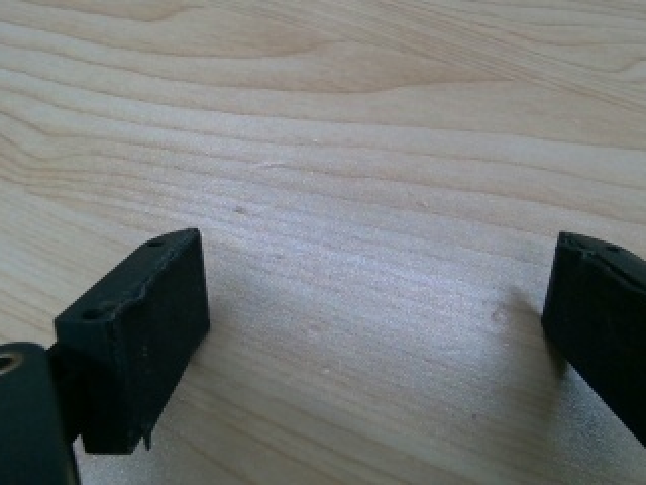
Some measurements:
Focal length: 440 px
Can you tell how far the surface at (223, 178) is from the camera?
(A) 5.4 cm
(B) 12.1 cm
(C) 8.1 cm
(B)
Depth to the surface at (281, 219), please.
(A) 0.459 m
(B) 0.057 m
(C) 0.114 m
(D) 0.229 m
(C)
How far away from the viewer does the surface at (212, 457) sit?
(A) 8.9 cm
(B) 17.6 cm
(A)
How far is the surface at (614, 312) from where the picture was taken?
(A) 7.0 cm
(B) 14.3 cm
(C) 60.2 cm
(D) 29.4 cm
(A)
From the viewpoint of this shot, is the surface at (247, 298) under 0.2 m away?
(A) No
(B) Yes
(B)
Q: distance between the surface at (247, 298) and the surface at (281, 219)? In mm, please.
23 mm.
